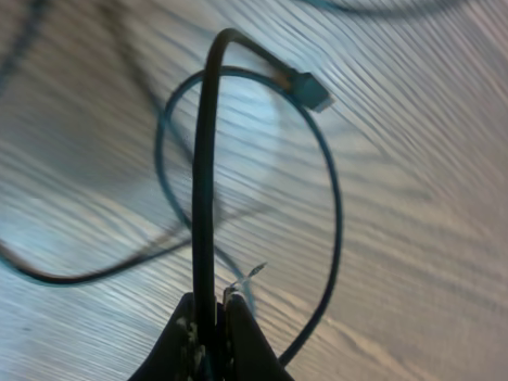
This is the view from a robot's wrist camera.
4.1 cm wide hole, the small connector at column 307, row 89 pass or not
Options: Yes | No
Yes
